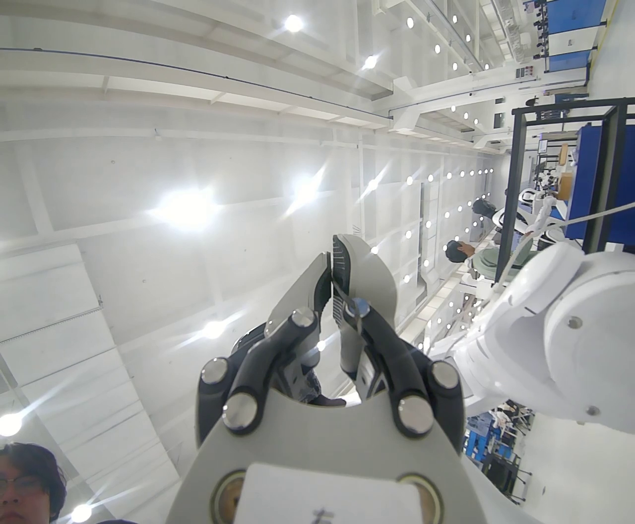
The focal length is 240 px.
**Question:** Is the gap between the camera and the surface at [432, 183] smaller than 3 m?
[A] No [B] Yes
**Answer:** A

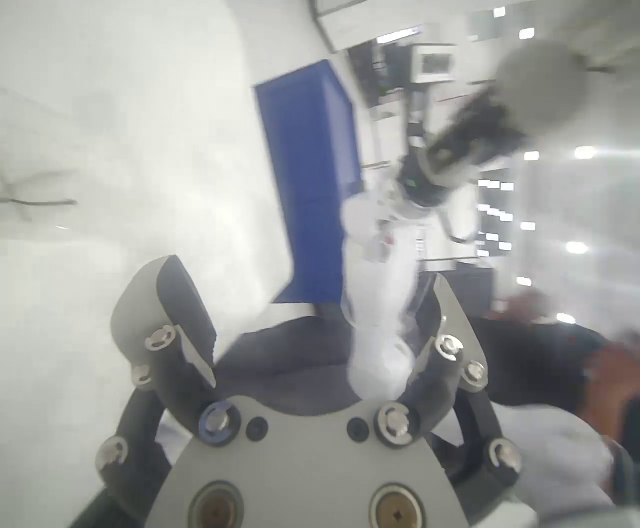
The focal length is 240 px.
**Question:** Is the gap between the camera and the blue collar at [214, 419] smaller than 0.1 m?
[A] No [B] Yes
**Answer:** B

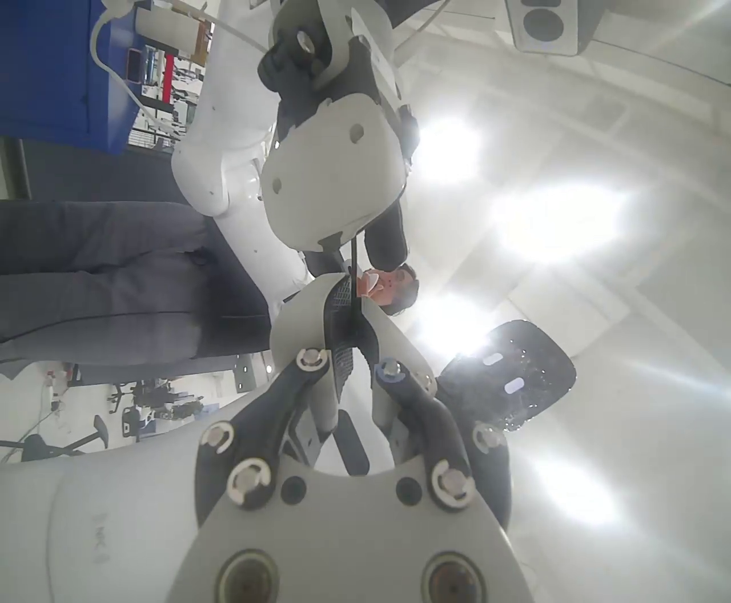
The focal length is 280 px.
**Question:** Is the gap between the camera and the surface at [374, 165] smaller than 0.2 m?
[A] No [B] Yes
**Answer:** B

